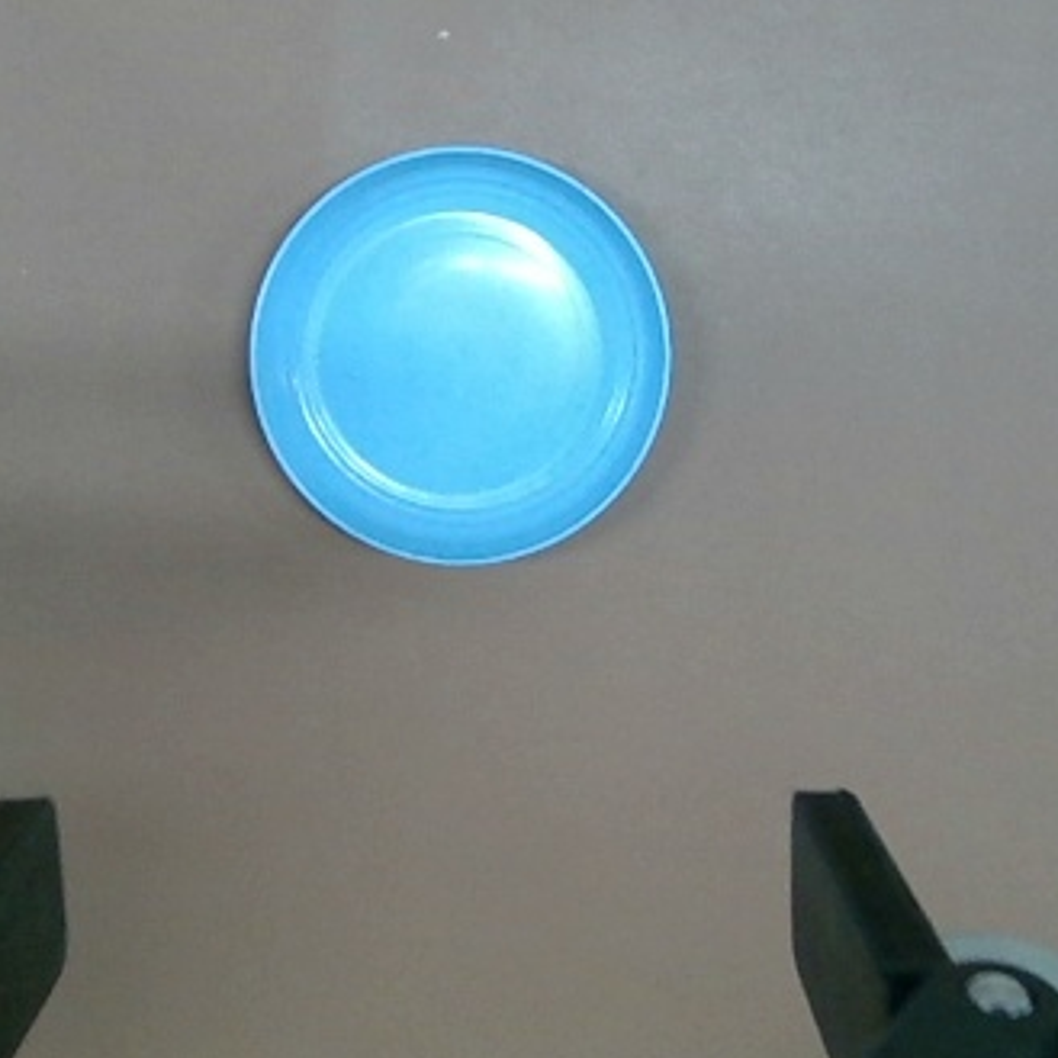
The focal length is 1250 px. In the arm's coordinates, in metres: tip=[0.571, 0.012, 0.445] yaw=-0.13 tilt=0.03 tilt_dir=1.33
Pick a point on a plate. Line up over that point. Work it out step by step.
Plate: pixel (461, 339)
Going straight down, the gripper lands at: (476, 406)
Gap right in the image ~ -0.006 m
Gap up in the image ~ 0.032 m
Image right, in the arm's axes = (cos(yaw), sin(yaw)) = (cos(-0.13), sin(-0.13)) = (0.992, -0.130)
Image up, in the arm's axes = (-sin(yaw), cos(yaw)) = (0.130, 0.992)
Move = gap right * image right + gap up * image up = -0.006 * (0.992, -0.130) + 0.032 * (0.130, 0.992) = (-0.002, 0.033) m
Target = tip + move = (0.571, 0.012) + (-0.002, 0.033) = (0.569, 0.045) m
Length of the move = sqrt((-0.002)**2 + 0.033**2) = 0.033 m
Already lined up (within 0.02 m)? 0.033 >= 0.02, so no
